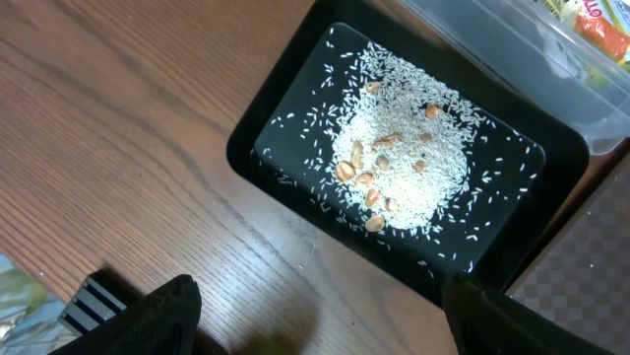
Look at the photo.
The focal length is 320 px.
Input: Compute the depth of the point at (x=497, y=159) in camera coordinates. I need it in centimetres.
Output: 30.5 centimetres
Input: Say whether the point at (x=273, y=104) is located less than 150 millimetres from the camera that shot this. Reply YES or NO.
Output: NO
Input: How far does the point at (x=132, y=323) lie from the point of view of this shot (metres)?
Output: 0.068 metres
